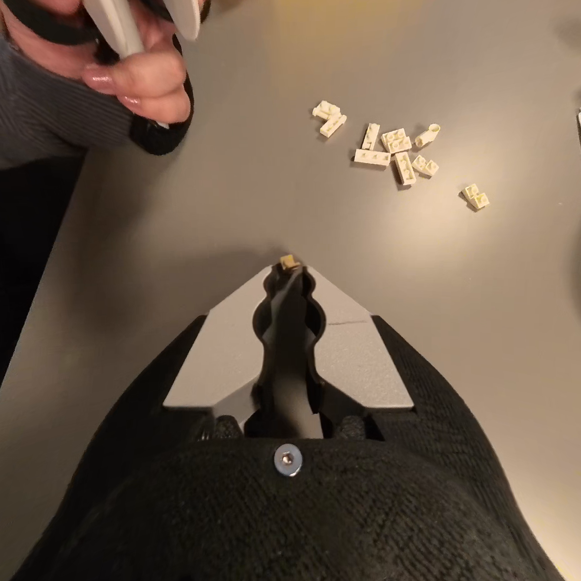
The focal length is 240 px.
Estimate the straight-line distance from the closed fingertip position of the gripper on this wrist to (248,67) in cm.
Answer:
18.8

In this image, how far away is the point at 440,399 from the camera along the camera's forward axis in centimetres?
6.5

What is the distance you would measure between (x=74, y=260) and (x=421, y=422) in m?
0.217

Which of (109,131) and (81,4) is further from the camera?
(109,131)

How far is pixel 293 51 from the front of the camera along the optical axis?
0.687ft

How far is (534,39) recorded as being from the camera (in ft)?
0.644

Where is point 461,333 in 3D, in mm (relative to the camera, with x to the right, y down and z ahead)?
(99, 25, 140)

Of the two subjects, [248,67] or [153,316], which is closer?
[153,316]

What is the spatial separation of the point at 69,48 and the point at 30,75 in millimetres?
36

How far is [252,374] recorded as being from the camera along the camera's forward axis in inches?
2.85

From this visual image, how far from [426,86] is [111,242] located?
0.264 m

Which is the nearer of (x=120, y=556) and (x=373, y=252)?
(x=120, y=556)

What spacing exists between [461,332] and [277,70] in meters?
0.245

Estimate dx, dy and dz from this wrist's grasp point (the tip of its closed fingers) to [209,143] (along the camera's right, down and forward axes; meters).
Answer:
(-0.062, -0.100, 0.035)

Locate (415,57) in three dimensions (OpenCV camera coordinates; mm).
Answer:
(102, -191, 199)

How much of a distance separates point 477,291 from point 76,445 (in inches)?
9.73

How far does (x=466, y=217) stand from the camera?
160 mm

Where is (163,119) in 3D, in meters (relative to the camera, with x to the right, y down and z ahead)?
(-0.082, -0.111, 0.158)

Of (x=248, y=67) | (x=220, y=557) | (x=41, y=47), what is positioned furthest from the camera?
(x=248, y=67)

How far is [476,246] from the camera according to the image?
15.4cm

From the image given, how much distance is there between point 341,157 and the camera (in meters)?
0.178

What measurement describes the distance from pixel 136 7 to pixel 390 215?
0.599ft

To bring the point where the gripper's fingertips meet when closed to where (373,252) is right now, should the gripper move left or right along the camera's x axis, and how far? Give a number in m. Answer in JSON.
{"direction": "right", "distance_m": 0.054}

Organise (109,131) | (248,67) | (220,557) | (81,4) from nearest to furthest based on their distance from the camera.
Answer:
(220,557)
(81,4)
(109,131)
(248,67)

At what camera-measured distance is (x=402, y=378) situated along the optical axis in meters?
0.071

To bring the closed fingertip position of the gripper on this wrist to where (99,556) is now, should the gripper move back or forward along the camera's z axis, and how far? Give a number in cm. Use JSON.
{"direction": "back", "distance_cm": 11.4}

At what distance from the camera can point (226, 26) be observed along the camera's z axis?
223 mm
